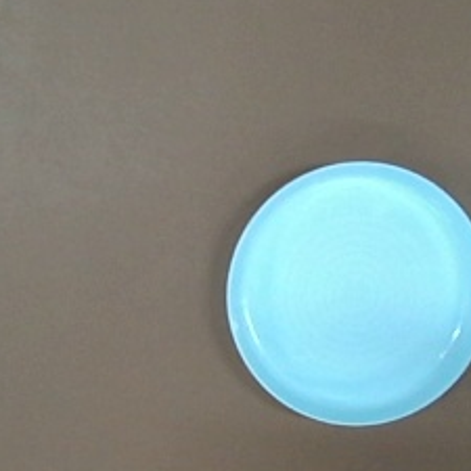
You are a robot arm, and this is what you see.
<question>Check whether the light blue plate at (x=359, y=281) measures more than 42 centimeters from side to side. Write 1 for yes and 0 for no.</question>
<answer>0</answer>
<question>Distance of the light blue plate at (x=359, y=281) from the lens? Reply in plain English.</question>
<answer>I'd estimate 58.1 centimeters.</answer>
